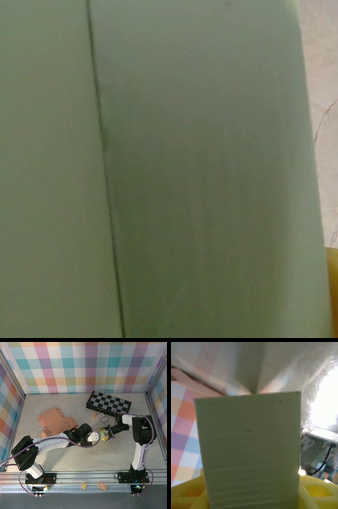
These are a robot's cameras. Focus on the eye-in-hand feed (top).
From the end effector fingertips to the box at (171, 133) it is 0.05 m.
